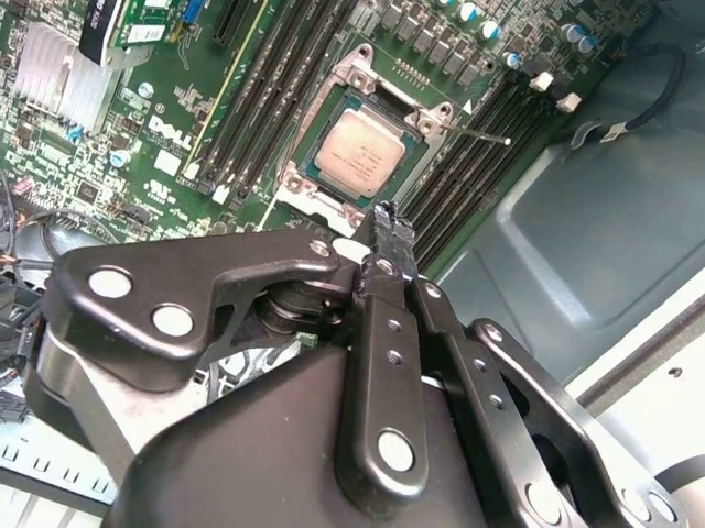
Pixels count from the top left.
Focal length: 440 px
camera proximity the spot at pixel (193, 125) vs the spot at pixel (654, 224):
The spot at pixel (654, 224)
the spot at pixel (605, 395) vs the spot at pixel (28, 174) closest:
The spot at pixel (605, 395)
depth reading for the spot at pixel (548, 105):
23.3 centimetres
